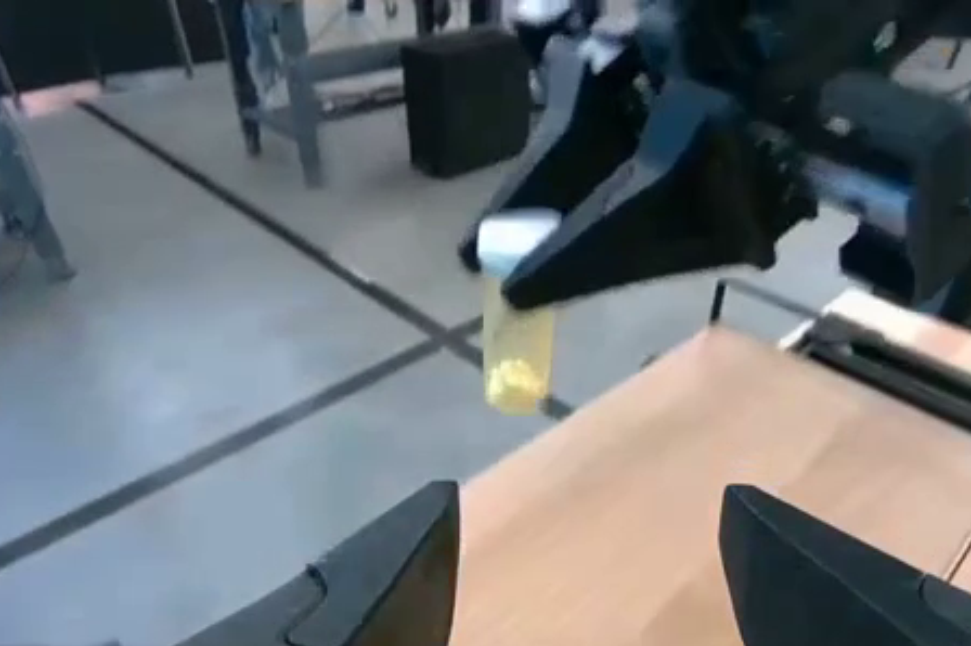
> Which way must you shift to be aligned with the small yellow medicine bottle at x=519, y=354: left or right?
left
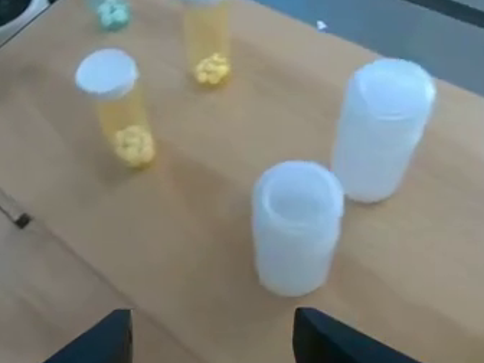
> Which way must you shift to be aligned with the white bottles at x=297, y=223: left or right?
right
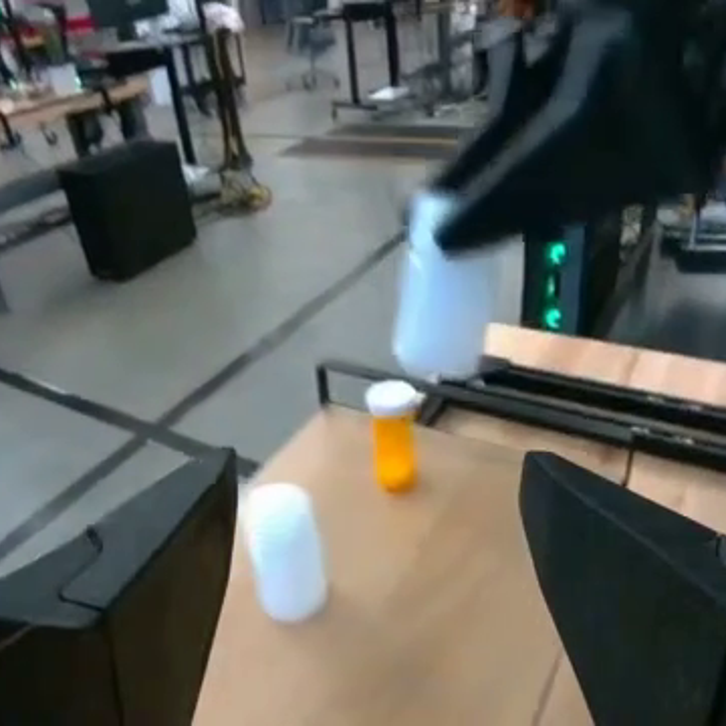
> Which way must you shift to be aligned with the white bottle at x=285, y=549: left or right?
left
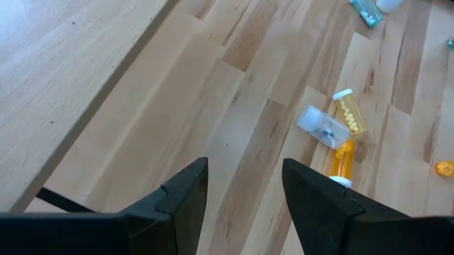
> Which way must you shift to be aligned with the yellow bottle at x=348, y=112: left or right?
right
